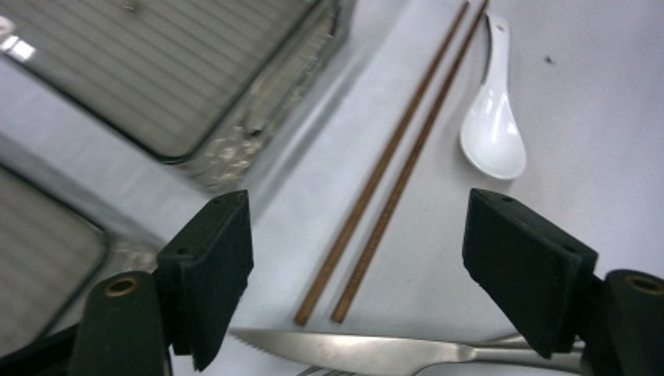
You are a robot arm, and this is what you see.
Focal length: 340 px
Tell me the distance from the viewpoint to the knife blade at (368, 351). Round it. Tell me briefly.
Answer:
I'd estimate 17 centimeters.
How much more distant than pixel (271, 94) is pixel (498, 182)? Round it. Tell me briefly.
Answer:
Roughly 5 centimeters farther from the camera.
Pixel (583, 141) further away than pixel (404, 320)? True or false?
Answer:
true
From where this photo was taken, how far away is pixel (467, 331)? Round it. Tell me briefly.
Answer:
Close to 20 centimeters.
30 centimeters: is pixel (422, 281) farther than that from the camera? True or false?
Answer:
false
